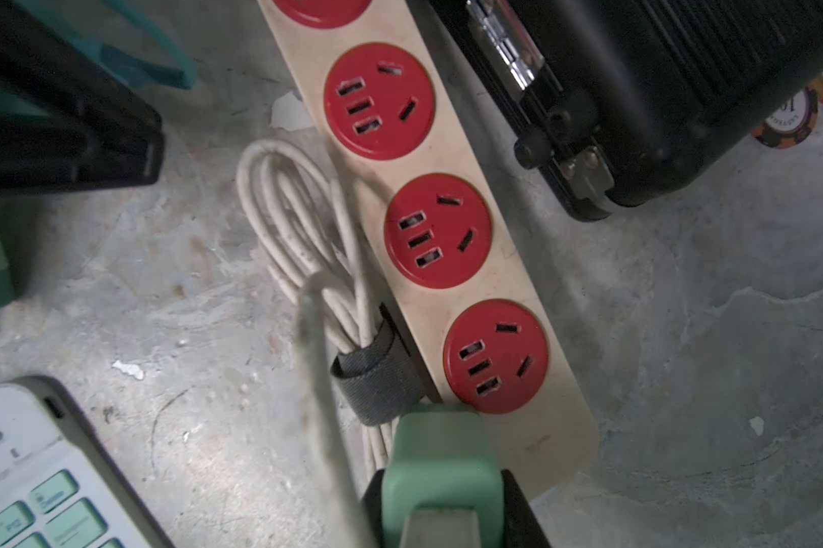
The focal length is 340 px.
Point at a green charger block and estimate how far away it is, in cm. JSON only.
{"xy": [438, 460], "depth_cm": 7.2}
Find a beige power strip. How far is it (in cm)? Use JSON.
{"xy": [442, 234], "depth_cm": 11.2}
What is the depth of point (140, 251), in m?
0.13
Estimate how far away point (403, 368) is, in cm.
10.9
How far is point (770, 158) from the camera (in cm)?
16.9
